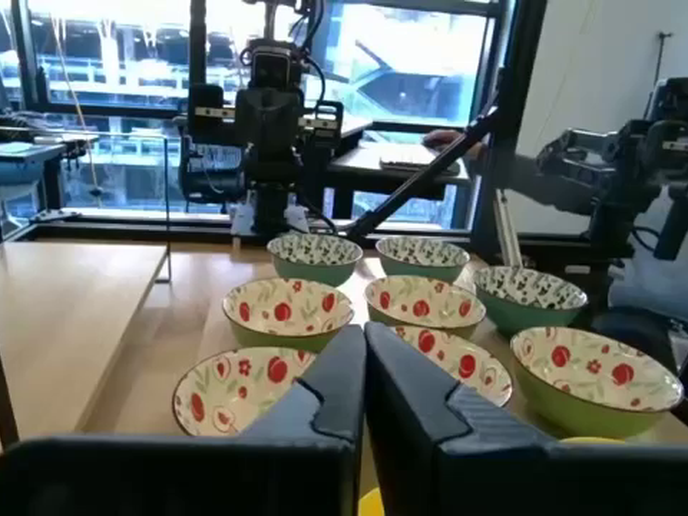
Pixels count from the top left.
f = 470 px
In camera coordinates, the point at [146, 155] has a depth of 2877 millimeters.
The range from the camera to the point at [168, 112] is 2956 millimeters.
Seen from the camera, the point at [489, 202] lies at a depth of 773 millimeters.
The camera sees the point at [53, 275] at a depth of 470 millimeters.
